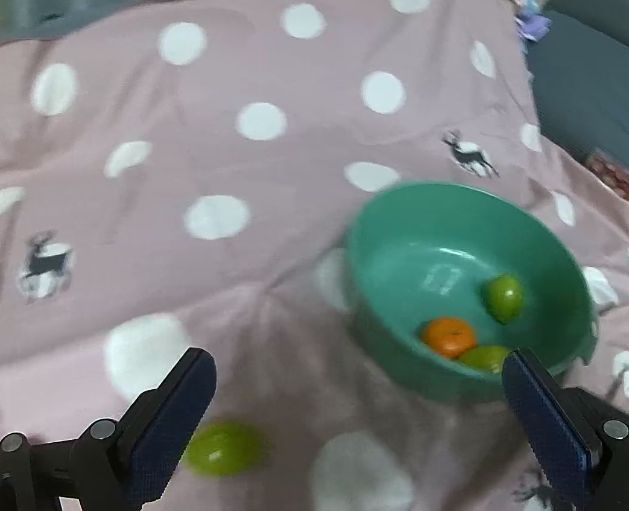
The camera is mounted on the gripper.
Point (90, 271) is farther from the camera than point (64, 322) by 4 cm.
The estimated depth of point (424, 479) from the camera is 19 cm.
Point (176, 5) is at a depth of 44 cm.
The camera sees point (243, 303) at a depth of 28 cm.
